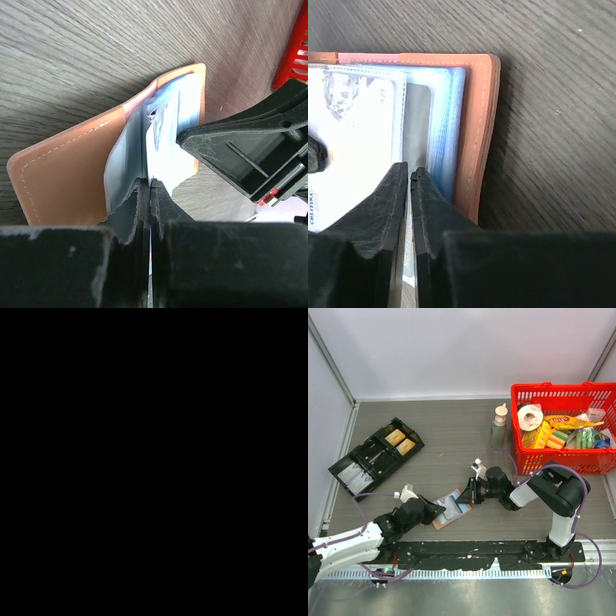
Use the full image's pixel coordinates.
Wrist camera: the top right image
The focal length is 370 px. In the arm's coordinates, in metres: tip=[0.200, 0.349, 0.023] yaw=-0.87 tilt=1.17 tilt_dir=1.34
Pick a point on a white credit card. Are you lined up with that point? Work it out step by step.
White credit card: pixel (352, 134)
Spot straight below the gripper: (434, 171)
Error right in the picture ≈ -0.031 m
Error up in the picture ≈ 0.014 m
Picture right, in the arm's axes = (cos(yaw), sin(yaw)) = (cos(-0.87), sin(-0.87)) = (0.645, -0.764)
Picture up, in the arm's axes = (-sin(yaw), cos(yaw)) = (0.764, 0.645)
Move = error right × picture right + error up × picture up = -0.031 × (0.645, -0.764) + 0.014 × (0.764, 0.645) = (-0.009, 0.033) m
New position = tip + move = (0.200, 0.349) + (-0.009, 0.033) = (0.191, 0.382) m
Length of the move = √((-0.009)² + 0.033²) = 0.034 m
Lined up (within 0.02 m)? 0.034 ≥ 0.02, so no
